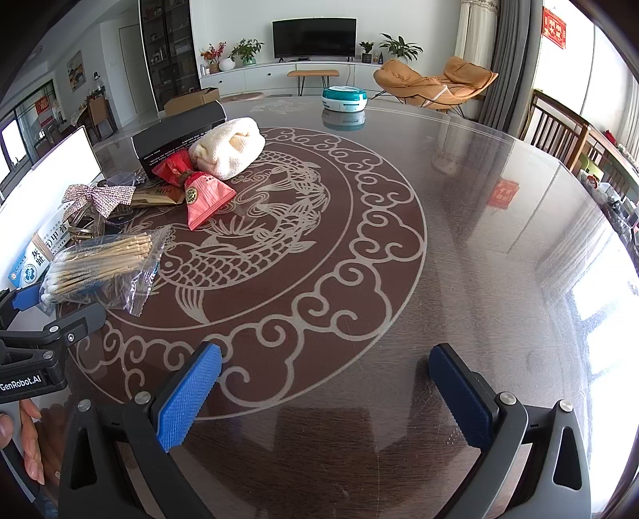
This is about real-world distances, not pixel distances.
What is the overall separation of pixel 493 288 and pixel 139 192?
1.055 ft

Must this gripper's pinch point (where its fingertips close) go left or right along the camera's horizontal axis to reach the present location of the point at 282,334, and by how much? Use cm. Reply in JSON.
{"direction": "left", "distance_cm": 2.2}

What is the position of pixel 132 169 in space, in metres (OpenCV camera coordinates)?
(-0.281, -0.155, 0.256)

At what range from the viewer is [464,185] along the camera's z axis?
21.1 cm

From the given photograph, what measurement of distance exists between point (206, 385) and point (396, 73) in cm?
219.1

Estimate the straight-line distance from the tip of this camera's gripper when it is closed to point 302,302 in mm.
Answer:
25

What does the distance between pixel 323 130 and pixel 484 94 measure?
2.64m

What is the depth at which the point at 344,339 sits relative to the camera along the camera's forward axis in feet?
0.40

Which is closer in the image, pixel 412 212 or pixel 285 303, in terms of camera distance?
pixel 285 303

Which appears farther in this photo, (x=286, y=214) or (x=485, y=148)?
(x=485, y=148)

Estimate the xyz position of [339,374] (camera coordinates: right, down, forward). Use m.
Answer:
(0.008, 0.048, 0.111)

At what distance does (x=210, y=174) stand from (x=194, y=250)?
0.07 meters

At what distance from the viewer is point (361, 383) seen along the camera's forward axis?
0.11 m

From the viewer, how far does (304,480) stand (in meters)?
0.08

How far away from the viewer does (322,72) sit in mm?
1779

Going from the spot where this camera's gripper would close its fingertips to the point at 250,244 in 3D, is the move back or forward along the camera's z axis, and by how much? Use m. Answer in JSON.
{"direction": "forward", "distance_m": 0.030}

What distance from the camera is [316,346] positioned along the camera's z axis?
119mm

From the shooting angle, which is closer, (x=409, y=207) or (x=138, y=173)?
(x=409, y=207)

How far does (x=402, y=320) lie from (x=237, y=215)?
0.14 meters

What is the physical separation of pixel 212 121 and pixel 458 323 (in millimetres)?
284

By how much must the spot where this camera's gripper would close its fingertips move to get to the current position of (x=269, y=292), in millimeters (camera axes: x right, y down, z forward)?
(-32, -26, 8)

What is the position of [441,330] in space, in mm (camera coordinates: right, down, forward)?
(65, 31, 123)

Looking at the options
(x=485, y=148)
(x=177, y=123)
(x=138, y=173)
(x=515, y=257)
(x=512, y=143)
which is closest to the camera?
(x=515, y=257)

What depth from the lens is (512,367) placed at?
0.11 metres

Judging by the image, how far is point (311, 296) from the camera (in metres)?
0.14

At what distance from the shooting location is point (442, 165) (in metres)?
0.23

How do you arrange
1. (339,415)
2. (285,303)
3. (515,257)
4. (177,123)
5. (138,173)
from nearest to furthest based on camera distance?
(339,415)
(285,303)
(515,257)
(177,123)
(138,173)
